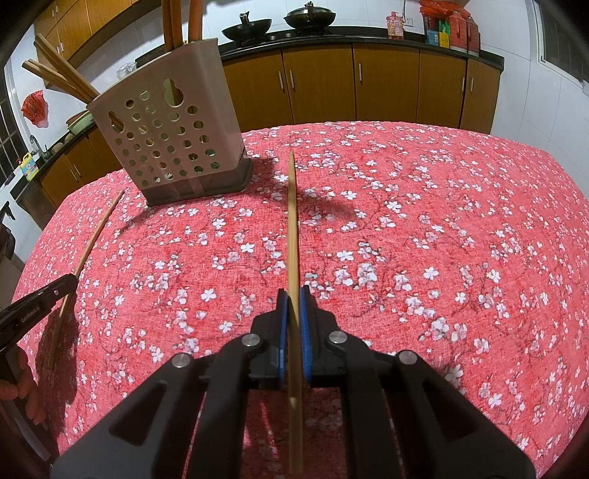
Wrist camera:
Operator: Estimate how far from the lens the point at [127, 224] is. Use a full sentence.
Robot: Seen from the camera, the point at [127, 224] lies at a depth of 20.9 cm.
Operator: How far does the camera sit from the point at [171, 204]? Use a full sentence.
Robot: The camera sees the point at [171, 204] at a depth of 21.5 cm.
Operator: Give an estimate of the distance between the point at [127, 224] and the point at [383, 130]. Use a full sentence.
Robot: Going straight from the point at [127, 224] to the point at [383, 130] covers 33.7 cm.
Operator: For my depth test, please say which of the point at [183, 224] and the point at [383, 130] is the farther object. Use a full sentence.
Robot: Looking at the point at [183, 224] and the point at [383, 130], the one further back is the point at [383, 130].
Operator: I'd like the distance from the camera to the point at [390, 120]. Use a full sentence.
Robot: The distance between the lens and the point at [390, 120] is 117.3 cm.
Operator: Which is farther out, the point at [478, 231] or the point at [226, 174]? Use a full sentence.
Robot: From the camera's viewpoint, the farther of the point at [478, 231] and the point at [226, 174] is the point at [226, 174].
